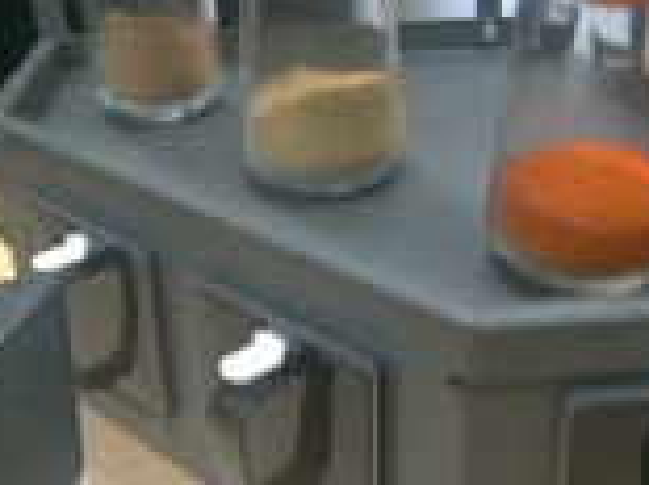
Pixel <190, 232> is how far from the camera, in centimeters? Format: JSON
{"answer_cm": 30.5}
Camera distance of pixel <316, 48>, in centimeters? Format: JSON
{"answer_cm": 32.6}
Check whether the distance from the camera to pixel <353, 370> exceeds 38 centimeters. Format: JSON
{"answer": false}
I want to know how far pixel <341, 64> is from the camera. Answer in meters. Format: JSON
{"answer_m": 0.329}
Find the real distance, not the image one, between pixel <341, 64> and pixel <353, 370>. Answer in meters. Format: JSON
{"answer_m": 0.119}
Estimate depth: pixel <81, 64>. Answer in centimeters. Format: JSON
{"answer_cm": 49.2}
